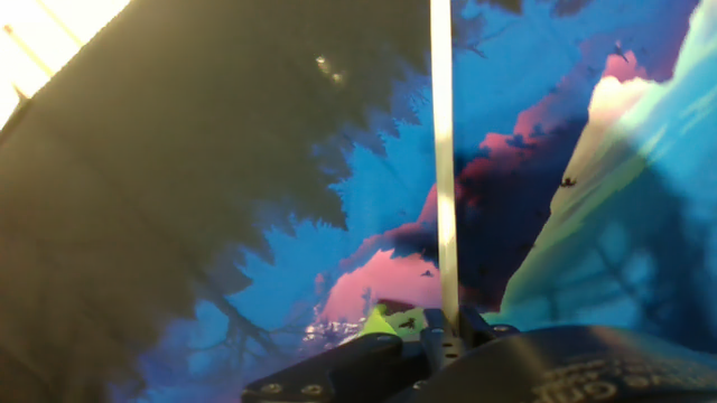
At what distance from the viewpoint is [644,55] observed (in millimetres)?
517

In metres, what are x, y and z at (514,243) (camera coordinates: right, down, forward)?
(0.161, 0.043, 0.549)

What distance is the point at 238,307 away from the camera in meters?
0.556

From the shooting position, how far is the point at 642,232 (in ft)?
1.801

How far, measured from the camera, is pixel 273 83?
51.4 centimetres

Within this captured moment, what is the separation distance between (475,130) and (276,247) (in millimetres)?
245

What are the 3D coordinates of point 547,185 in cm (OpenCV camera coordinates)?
(19.3, -1.9, 53.8)

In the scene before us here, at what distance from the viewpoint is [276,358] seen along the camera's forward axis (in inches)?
22.29

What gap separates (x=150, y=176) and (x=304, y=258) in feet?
0.593

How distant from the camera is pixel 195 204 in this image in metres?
0.535

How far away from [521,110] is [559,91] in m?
0.042

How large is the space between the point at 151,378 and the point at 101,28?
37.5cm

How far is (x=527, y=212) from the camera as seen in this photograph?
1.781 ft

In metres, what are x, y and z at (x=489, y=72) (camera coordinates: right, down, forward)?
(0.126, -0.134, 0.518)

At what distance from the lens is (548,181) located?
538mm

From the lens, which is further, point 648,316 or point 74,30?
point 648,316

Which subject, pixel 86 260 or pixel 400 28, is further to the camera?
pixel 86 260

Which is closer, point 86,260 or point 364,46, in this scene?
point 364,46

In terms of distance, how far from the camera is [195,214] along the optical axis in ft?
1.762

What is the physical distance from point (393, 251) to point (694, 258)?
12.92 inches

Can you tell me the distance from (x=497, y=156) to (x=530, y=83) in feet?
0.262
